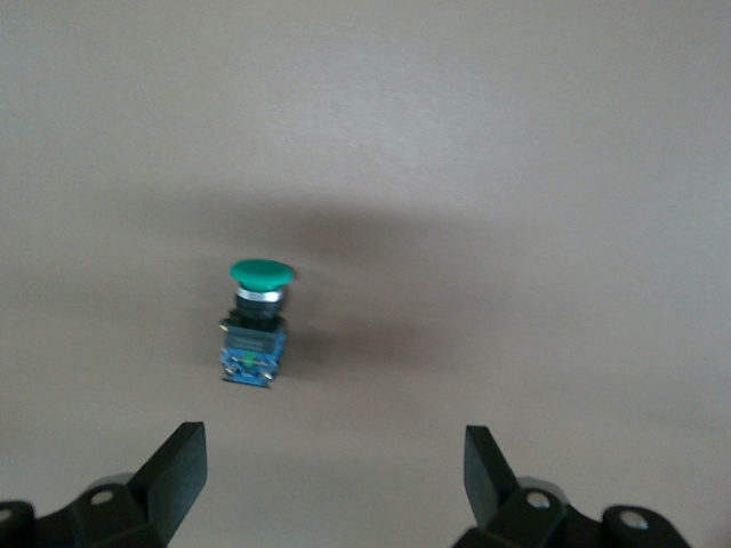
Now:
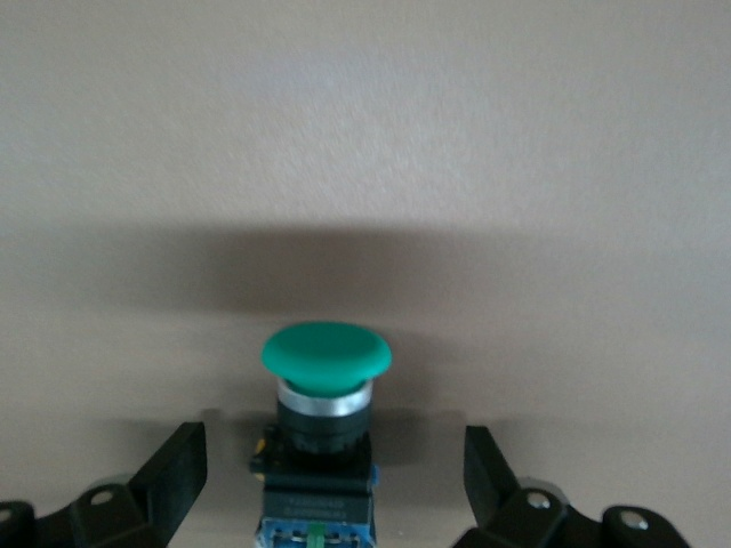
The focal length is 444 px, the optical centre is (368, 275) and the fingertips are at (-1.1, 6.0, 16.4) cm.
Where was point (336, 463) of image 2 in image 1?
[261, 324]
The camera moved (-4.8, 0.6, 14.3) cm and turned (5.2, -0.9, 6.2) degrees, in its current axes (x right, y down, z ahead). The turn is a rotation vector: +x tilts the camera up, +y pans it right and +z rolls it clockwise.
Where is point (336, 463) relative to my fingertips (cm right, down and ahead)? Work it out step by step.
Match in image 1: (261, 324)
Lens distortion: small
Corrected for the turn = (261, 324) rotated by (-5.2, 0.9, -6.2) degrees = (275, 376)
Disparity in y = 376 - 463 = -87 px
Pixels from centre = 376 - 275 = 101 px
Depth = (focal length · move down - pixels from centre · move ahead) / disparity = (444 · 0.6 - 101 · 14.3) / (-87) = (266.4 - 1444.3) / (-87) = -1177.9 / (-87) = 13.5 cm
Right of the camera = (x - centre x) · depth / focal length = (336 - 368) · 13.5 / 444 = -1.0 cm
Down from the camera = (y - centre y) · depth / focal length = (463 - 275) · 13.5 / 444 = 5.7 cm
Offset = (right, down, depth) - fingertips = (-1.0, 5.7, 13.5) - (-1.1, 6.0, 16.4) = (0.1, -0.3, -2.9) cm
Between the fingers? maybe
